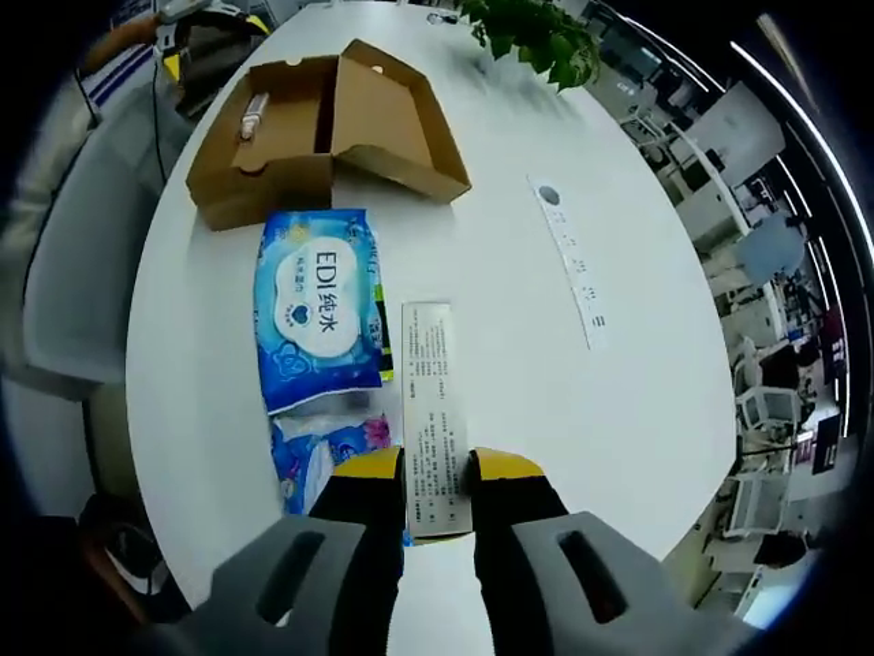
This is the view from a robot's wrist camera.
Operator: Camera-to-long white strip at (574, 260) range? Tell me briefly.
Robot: Depth: 14.6 inches.
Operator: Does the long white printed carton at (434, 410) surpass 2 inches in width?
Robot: no
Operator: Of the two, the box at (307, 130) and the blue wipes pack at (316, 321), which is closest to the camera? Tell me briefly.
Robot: Should be the blue wipes pack.
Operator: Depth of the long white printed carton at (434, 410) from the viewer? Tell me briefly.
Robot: Depth: 4.7 inches.
